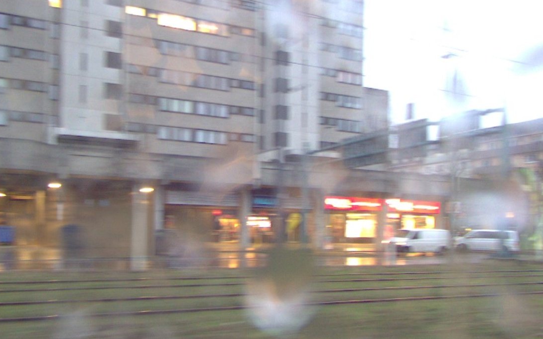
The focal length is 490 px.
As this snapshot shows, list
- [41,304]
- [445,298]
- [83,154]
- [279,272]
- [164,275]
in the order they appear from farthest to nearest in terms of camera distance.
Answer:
[83,154], [279,272], [164,275], [41,304], [445,298]

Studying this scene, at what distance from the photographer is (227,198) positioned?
39.2 meters

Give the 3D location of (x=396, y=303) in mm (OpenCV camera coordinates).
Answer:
(2129, 2240, 8648)

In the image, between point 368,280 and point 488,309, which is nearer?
point 488,309

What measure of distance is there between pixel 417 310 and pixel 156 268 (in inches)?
342

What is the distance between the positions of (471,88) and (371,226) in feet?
143

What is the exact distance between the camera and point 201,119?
2004 inches

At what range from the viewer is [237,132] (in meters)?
53.0

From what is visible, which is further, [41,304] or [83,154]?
[83,154]

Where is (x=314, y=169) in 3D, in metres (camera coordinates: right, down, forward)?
(3.44, 0.08, 41.77)

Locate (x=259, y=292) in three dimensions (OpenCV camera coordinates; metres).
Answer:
(-0.23, 2.24, 9.12)

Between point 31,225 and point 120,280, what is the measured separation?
118ft

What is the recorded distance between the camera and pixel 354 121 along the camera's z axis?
62.3m

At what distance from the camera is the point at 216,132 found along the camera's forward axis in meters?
52.0

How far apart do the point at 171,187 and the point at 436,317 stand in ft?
101

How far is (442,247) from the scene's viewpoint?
485cm

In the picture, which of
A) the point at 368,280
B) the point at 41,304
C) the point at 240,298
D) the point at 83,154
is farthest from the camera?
the point at 83,154

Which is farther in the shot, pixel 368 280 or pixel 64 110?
pixel 64 110

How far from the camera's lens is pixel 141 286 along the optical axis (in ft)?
31.2

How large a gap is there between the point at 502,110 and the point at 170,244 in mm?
18408

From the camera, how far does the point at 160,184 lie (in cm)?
4205

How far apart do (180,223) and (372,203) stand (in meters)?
19.5

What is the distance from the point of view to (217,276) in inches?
471
